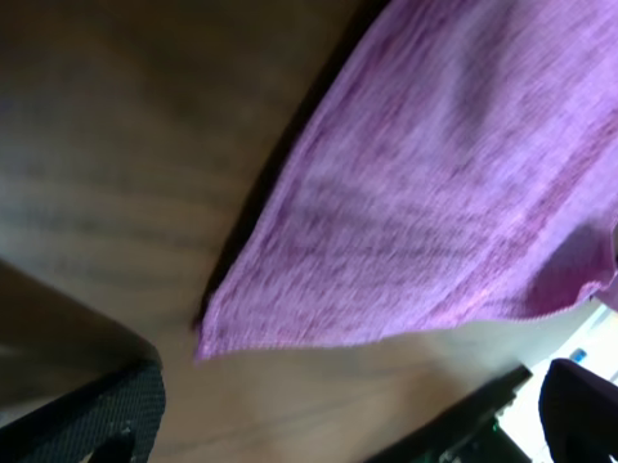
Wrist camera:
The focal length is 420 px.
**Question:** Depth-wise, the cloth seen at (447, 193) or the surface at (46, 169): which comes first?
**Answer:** The surface at (46, 169).

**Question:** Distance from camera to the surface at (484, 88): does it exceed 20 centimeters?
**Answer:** No.

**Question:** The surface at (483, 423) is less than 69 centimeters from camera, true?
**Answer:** Yes.

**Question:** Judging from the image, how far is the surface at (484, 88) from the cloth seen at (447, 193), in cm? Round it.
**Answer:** ~3 centimeters.

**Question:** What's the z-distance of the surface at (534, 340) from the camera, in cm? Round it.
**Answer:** ~50 centimeters.

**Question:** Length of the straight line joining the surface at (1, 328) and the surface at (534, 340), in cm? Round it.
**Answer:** ~56 centimeters.

